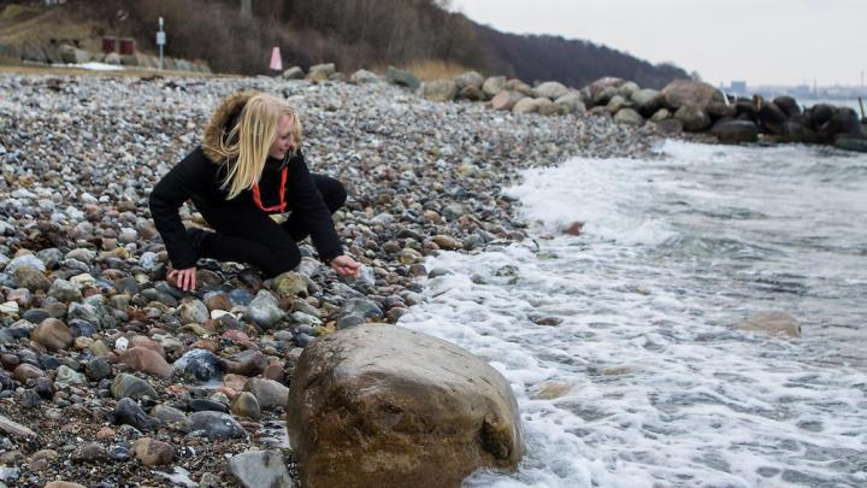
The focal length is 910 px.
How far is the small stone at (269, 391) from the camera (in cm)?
372.5
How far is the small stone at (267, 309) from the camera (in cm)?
474.6
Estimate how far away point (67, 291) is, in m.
4.395
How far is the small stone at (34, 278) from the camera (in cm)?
450.4
